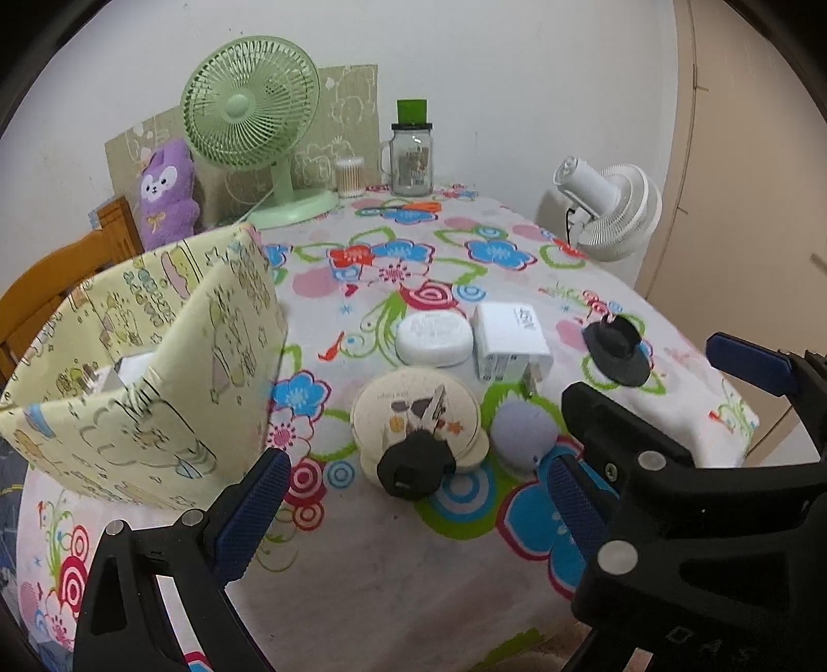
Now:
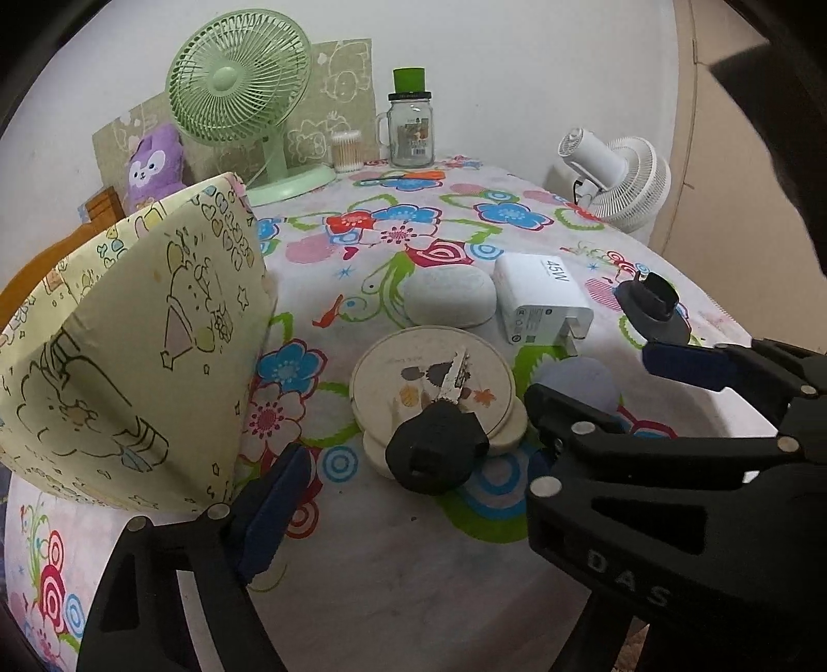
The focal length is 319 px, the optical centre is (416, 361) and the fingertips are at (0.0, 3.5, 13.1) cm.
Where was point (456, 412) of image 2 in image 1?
[432, 440]
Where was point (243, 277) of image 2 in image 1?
[262, 319]
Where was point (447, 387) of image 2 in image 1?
[426, 419]
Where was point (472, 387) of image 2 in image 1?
[446, 420]
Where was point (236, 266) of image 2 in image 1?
[257, 310]
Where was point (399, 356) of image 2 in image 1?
[390, 392]
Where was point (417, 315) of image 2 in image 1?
[406, 355]
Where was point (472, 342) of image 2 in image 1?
[449, 382]
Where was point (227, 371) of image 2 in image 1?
[253, 399]
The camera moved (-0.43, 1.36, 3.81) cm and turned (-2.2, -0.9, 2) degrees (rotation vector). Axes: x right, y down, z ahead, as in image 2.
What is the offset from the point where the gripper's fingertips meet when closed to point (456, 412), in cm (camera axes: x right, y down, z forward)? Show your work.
Match in image 1: (432, 440)
Lens distortion: small
With the camera's turn undone = (432, 440) rotated by (2.2, 0.9, -2) degrees = (439, 427)
Shift in x = 439 − 456 = -17 px
Pixels from centre = 439 − 416 = 23 px
Depth = (focal length × move right − pixels from centre × move ahead) / shift = (319 × (-0.43) − 23 × 3.81) / (-17) = (-137.17 − 87.63) / (-17) = -224.8 / (-17) = 13.2 cm
Right of the camera = (x − centre x) × depth / focal length = (456 − 416) × 13.2 / 319 = 1.7 cm
Down from the camera = (y − centre y) × depth / focal length = (412 − 361) × 13.2 / 319 = 2.1 cm
Offset = (right, down, depth) − fingertips = (1.7, 2.1, 13.2) − (0.0, 3.5, 13.1) = (1.7, -1.4, 0.1) cm
Between the fingers? maybe
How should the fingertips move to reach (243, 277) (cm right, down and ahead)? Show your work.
Match in image 1: (262, 319)
Lens distortion: too large to triangulate
Estimated depth ≈ 14.5 cm
Right of the camera ≈ -9.1 cm
Down from the camera ≈ -4.4 cm
Offset = (right, down, depth) − fingertips = (-9.1, -4.4, 14.5) − (0.0, 3.5, 13.1) = (-9.1, -7.9, 1.4) cm
Between the fingers? no
